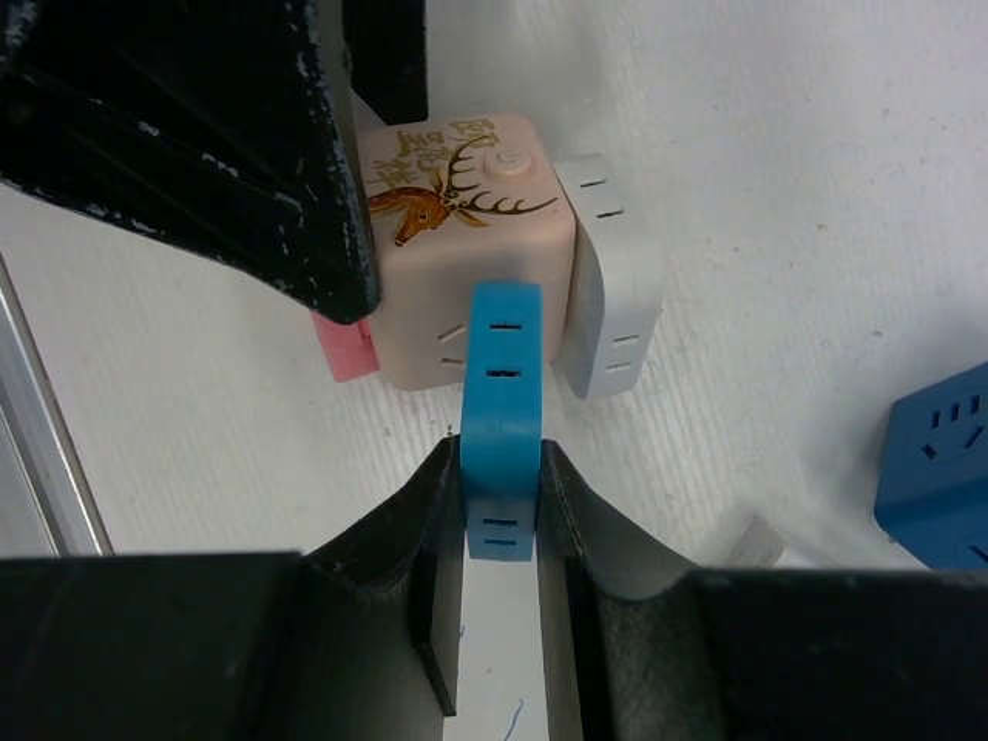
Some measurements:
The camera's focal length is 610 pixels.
**Poking the blue plug block at (502,386) so it drifts away from the pink socket block at (348,346): left or right side, as the camera sees it?**
left

**If the pink socket block at (348,346) and the white adapter were packed in a box in reverse order from how the photo shows them, which side would the white adapter be on, right or left?**
left

**Does reaching the pink socket block at (348,346) with the camera take a longer move than reaching the blue plug block at (502,386)?**
yes

